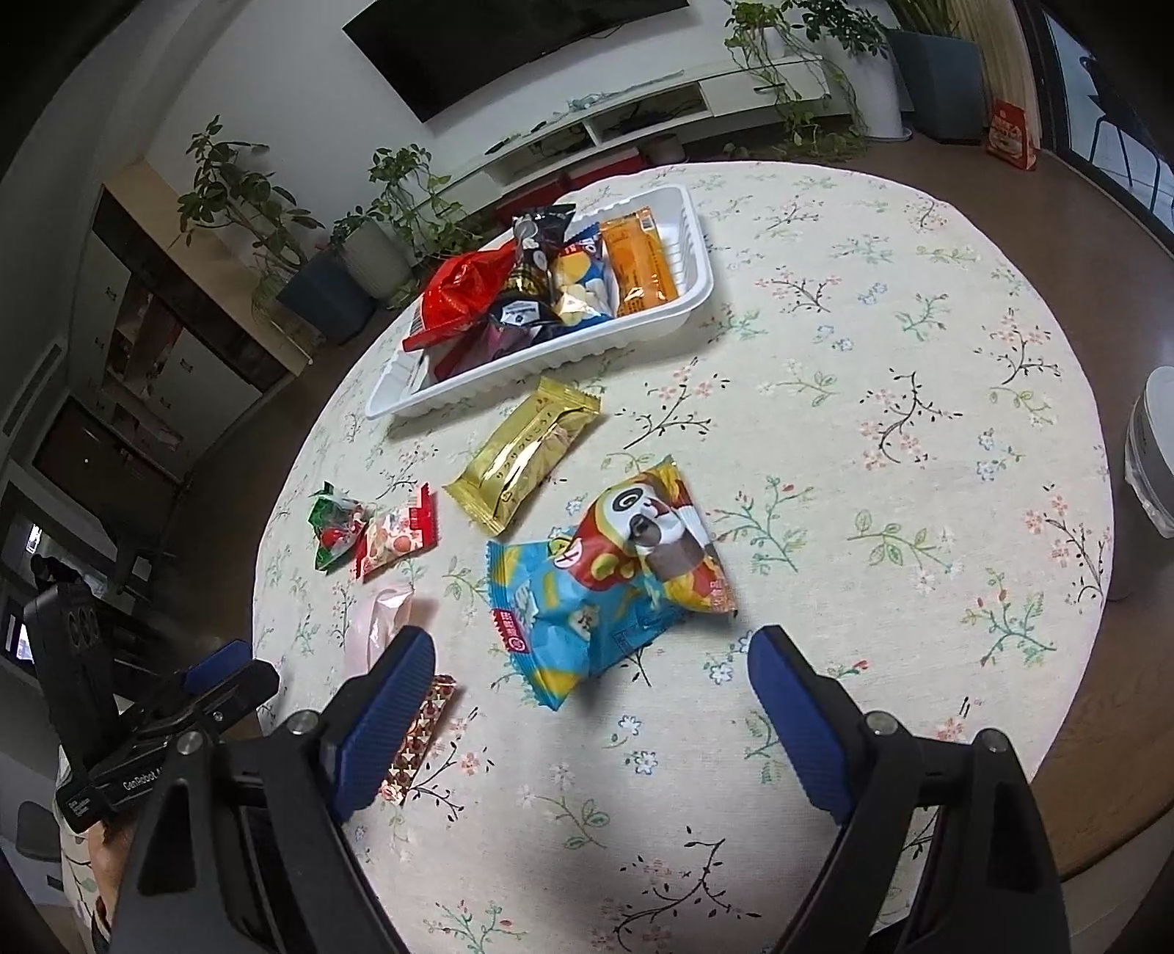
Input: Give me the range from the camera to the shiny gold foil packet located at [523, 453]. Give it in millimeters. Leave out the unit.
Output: 217
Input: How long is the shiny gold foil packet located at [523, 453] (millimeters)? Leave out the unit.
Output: 85
